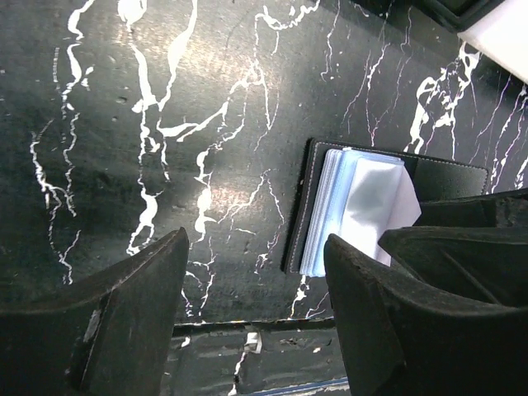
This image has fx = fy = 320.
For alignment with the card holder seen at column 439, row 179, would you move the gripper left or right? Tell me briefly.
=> Confirmed: right.
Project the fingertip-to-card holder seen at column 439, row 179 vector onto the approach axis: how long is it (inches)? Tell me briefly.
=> Roughly 4.2 inches ahead of the tips.
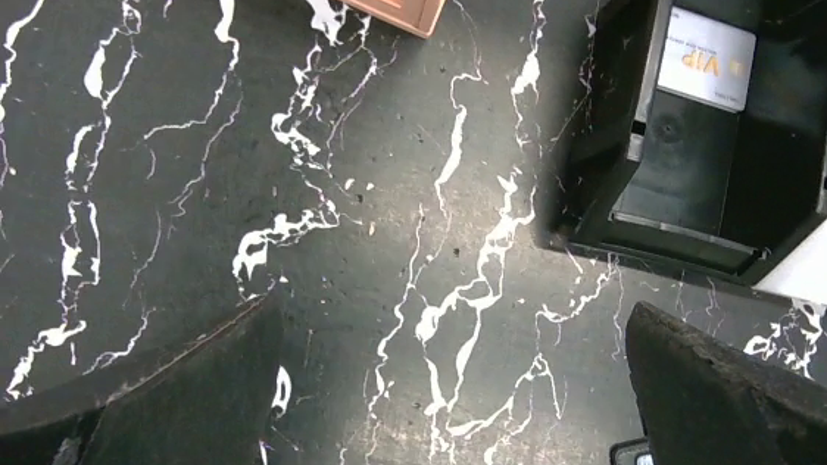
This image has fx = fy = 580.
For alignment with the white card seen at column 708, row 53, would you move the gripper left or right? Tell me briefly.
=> Confirmed: right.
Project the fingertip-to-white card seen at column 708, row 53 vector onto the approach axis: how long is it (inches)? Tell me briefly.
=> Roughly 9.8 inches ahead of the tips.
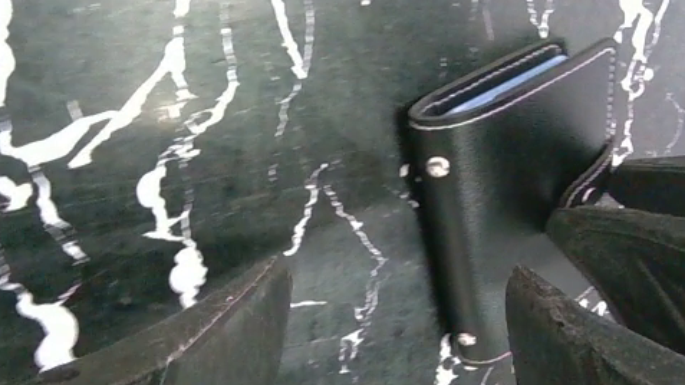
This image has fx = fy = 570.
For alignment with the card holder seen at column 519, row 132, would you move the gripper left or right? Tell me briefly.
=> Confirmed: right.
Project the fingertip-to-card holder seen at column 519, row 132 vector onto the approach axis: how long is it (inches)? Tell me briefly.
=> Roughly 1.8 inches ahead of the tips.
